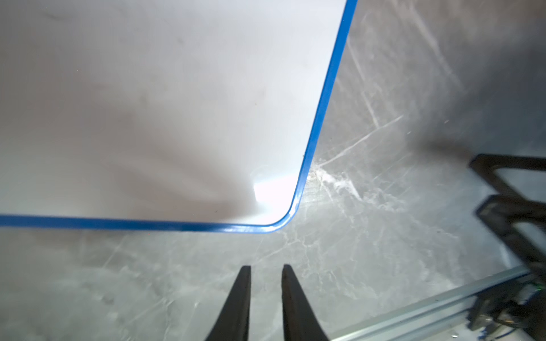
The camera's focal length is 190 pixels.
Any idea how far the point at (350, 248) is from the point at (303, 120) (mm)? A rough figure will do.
114 millimetres

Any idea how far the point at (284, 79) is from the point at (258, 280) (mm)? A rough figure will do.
131 millimetres

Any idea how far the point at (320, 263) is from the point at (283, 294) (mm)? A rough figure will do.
84 millimetres

